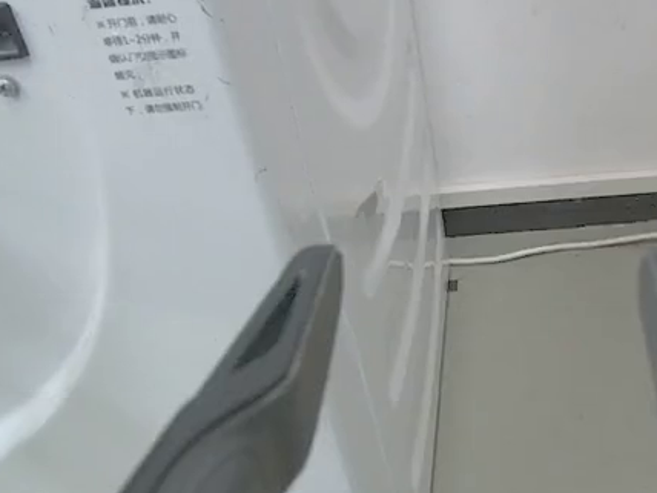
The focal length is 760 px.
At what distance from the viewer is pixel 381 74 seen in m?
0.569

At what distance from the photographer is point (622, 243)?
873 millimetres

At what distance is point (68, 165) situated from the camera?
0.343 m

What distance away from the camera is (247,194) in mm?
312

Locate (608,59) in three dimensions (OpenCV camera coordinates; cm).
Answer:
(30.6, -20.9, 78.1)

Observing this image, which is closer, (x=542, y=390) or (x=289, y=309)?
(x=289, y=309)

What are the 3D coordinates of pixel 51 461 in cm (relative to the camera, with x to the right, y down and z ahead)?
(-14.7, 11.5, 43.9)

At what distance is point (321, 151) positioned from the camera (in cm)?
38.7

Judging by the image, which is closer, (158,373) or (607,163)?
(158,373)

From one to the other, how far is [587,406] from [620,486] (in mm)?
94

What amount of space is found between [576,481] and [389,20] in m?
0.429

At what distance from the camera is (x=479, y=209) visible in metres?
0.919

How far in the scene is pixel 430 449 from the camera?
0.663 metres

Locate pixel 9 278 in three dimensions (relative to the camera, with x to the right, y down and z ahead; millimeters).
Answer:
(-151, 15, 393)

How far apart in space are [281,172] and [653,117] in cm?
63.0

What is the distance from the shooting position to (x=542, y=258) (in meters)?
0.889

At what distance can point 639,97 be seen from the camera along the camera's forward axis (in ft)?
2.616

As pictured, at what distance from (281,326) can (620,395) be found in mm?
676

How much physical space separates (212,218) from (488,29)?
22.19 inches

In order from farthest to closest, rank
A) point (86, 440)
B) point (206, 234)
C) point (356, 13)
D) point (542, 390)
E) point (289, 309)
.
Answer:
point (542, 390)
point (356, 13)
point (86, 440)
point (206, 234)
point (289, 309)

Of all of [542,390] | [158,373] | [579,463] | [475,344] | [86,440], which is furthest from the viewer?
[475,344]

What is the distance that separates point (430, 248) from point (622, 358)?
0.750 feet

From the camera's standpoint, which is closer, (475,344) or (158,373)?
(158,373)
